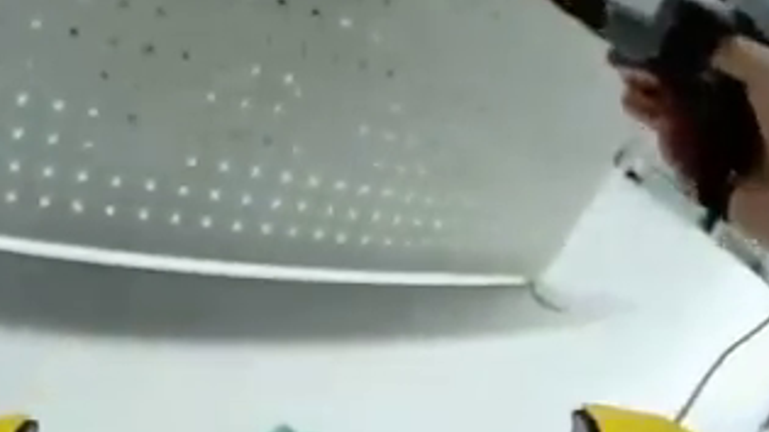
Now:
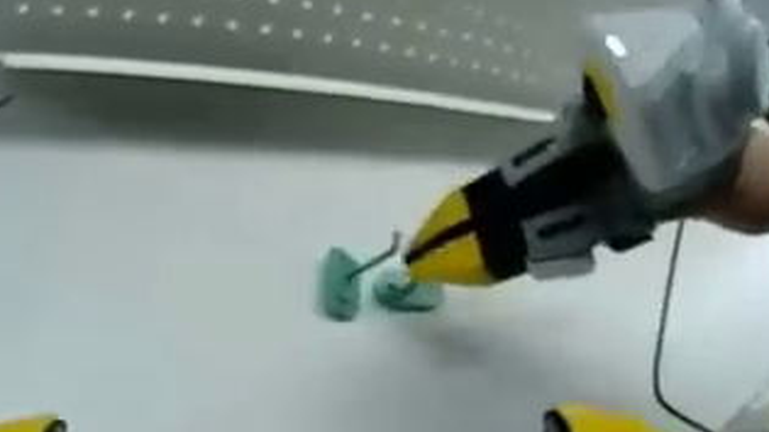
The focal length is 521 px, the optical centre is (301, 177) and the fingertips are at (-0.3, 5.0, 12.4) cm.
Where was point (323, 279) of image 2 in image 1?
out of view
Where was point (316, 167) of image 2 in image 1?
[221, 357]
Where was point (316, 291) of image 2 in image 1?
out of view
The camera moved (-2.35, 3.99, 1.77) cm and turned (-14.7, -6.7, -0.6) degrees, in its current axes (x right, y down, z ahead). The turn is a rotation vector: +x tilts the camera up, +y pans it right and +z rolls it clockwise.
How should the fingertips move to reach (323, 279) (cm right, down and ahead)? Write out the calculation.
In image 1: out of view, so can't triangulate
Estimated depth ≈ 28.1 cm
Right of the camera = (x - centre x) × depth / focal length = (323 - 301) × 28.1 / 521 = 1.2 cm
Down from the camera = (y - centre y) × depth / focal length = (279 - 177) × 28.1 / 521 = 5.5 cm
Offset = (right, down, depth) - fingertips = (1.2, 5.5, 28.1) - (-0.3, 5.0, 12.4) = (1.5, 0.5, 15.7) cm
If I closed now, would that point be between the fingertips? no
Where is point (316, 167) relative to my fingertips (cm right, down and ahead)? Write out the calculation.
In image 1: (221, 357)
Lens distortion: too large to triangulate
Estimated depth ≈ 36.1 cm
Right of the camera = (x - centre x) × depth / focal length = (316 - 301) × 36.1 / 521 = 1.0 cm
Down from the camera = (y - centre y) × depth / focal length = (167 - 177) × 36.1 / 521 = -0.7 cm
Offset = (right, down, depth) - fingertips = (1.0, -0.7, 36.1) - (-0.3, 5.0, 12.4) = (1.3, -5.7, 23.7) cm
If I closed now, would that point be between the fingertips? no
